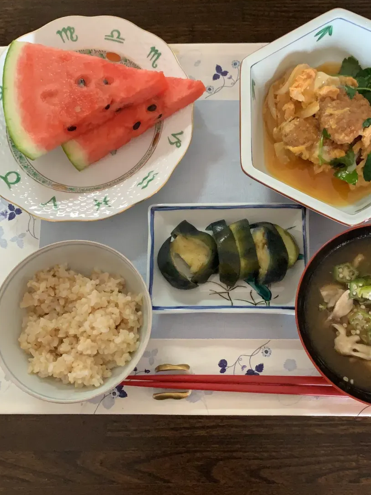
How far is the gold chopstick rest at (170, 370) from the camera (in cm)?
43.6
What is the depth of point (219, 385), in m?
0.43
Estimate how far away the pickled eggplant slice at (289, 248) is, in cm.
44.1
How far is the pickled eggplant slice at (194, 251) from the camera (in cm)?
44.4
